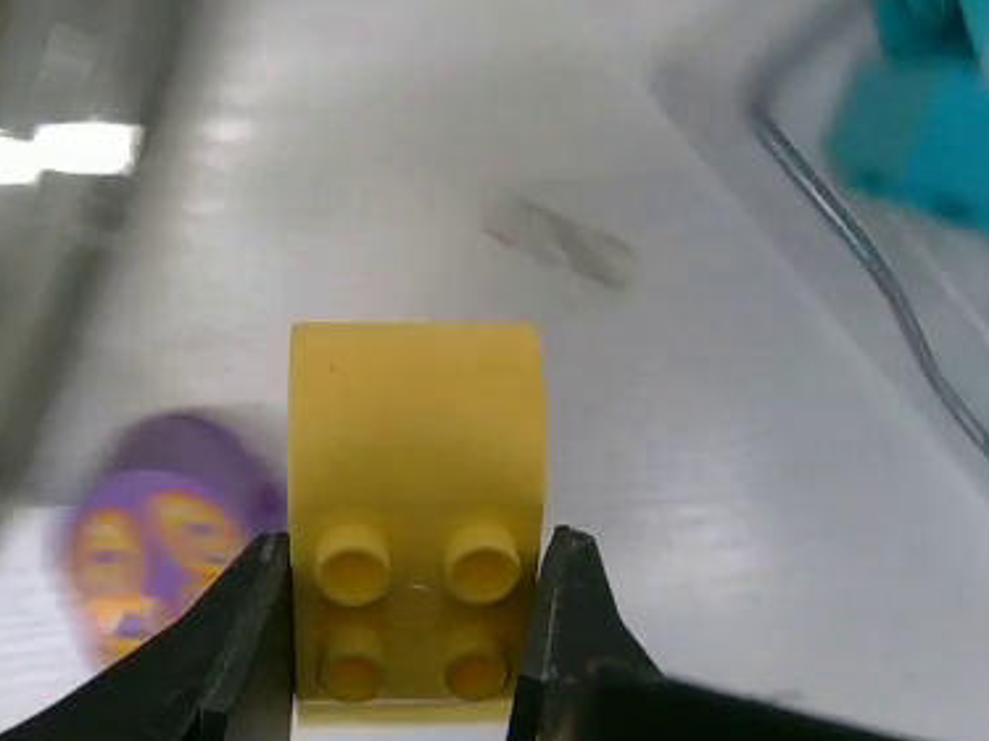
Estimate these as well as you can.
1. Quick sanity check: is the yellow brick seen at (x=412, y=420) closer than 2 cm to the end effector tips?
No.
